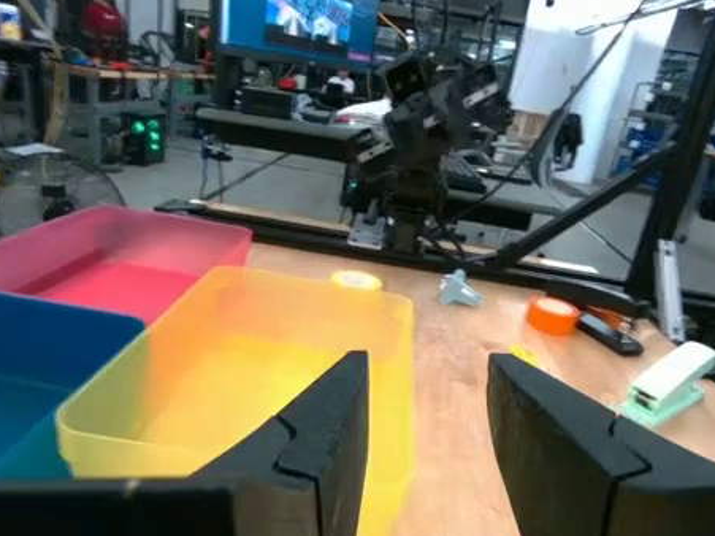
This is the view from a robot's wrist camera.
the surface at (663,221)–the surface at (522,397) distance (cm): 77.6
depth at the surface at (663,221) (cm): 73.0
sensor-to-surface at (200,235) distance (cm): 60.9
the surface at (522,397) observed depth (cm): 8.3
